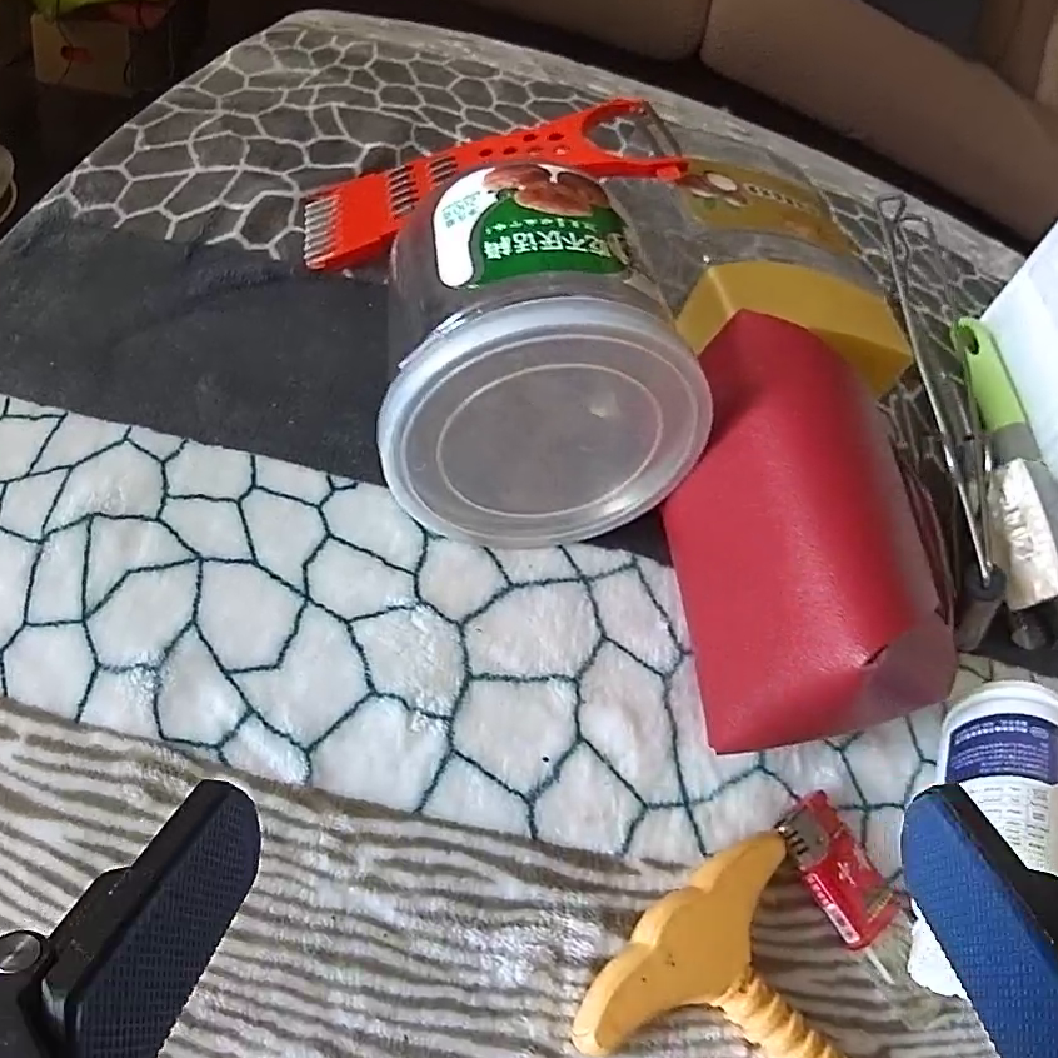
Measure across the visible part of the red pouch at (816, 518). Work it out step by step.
Physical size ≈ 7.0 cm
Opposite edges: (667, 551), (913, 497)
Apparent size = √((913 − 667)² + (551 − 497)²) = 252 px
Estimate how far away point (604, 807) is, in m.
0.193
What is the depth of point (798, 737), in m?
0.190
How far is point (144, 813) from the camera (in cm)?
15.5
